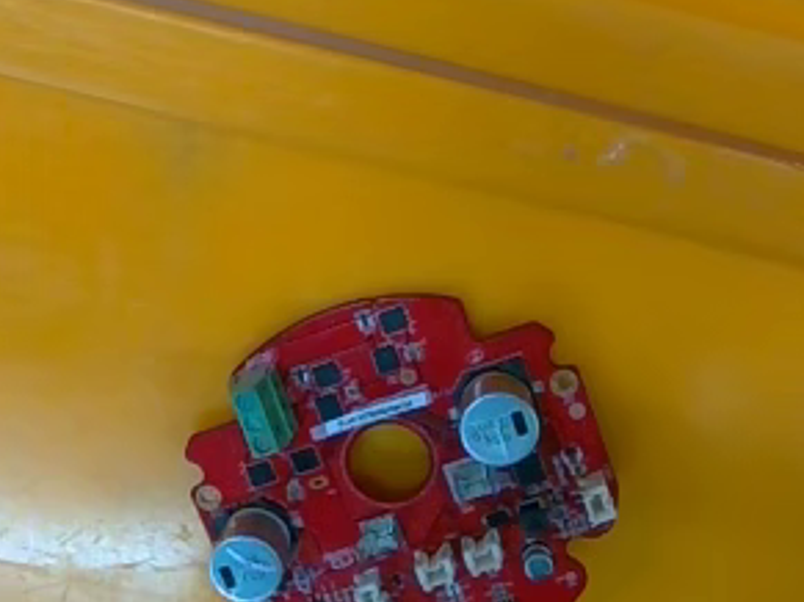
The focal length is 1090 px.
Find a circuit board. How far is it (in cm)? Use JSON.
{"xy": [512, 454], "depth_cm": 22.2}
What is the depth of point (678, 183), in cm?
15.8
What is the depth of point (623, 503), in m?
0.25
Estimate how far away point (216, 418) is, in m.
0.25
